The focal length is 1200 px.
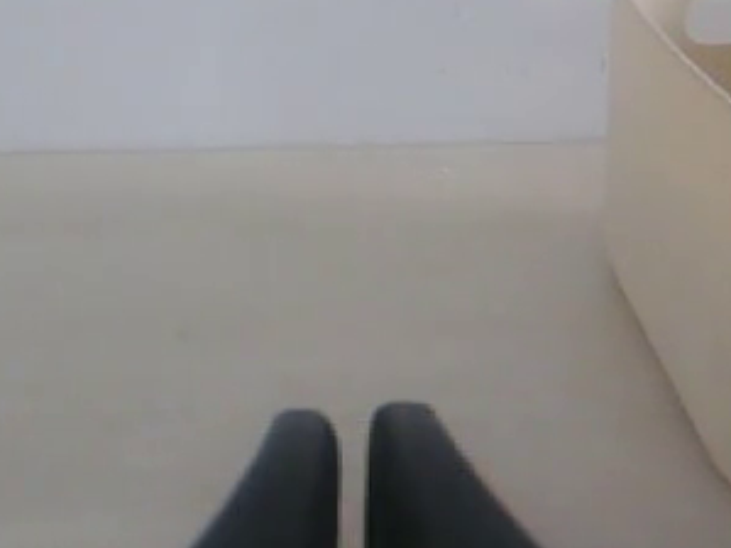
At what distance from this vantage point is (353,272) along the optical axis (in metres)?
0.575

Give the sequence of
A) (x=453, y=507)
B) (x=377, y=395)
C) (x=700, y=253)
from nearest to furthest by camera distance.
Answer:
(x=453, y=507) → (x=700, y=253) → (x=377, y=395)

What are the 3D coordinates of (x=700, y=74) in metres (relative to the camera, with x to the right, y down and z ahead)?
(0.113, -0.067, 0.406)

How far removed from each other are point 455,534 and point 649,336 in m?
0.429

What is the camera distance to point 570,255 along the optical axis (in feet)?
1.916

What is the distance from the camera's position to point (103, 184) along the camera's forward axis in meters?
0.661

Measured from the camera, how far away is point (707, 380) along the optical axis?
1.427 feet

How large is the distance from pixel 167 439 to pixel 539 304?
0.596 ft

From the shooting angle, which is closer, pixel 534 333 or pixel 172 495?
pixel 172 495

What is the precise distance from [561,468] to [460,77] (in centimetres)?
29.6

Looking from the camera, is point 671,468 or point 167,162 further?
point 167,162

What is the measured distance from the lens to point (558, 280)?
22.17 inches

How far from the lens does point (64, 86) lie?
0.676 meters

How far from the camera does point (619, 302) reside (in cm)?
54.2

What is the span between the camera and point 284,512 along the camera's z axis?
0.094 metres

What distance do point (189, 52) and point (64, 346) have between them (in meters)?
0.215

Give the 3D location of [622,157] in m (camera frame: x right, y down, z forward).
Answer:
(0.108, -0.049, 0.508)

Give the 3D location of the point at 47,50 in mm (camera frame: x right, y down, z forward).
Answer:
(-177, -125, 666)

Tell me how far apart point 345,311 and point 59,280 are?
0.458ft

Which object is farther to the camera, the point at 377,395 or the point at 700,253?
the point at 377,395

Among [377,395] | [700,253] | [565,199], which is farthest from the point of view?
[565,199]

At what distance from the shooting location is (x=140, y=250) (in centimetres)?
59.6

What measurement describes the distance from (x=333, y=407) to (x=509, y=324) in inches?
3.84
